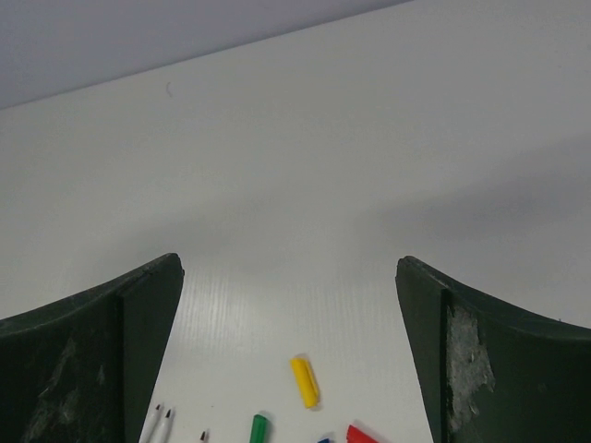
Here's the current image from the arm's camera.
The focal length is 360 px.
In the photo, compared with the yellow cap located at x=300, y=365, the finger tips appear higher.
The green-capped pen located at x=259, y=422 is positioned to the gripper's left.
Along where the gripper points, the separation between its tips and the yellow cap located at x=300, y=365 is 0.8 in.
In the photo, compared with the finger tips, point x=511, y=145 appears higher.
